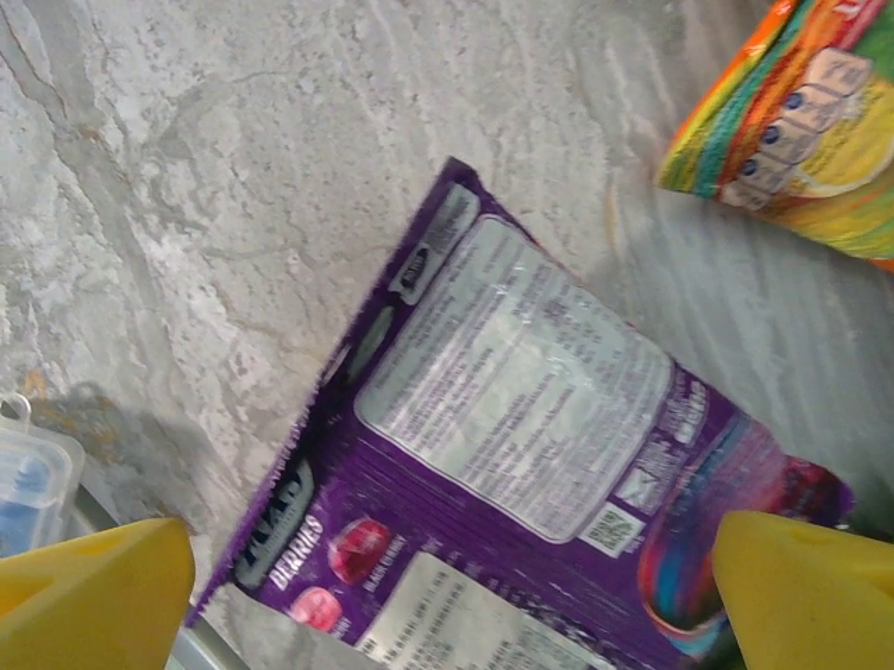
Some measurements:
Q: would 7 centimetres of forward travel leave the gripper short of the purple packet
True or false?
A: False
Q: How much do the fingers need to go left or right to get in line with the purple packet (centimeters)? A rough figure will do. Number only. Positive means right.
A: +1
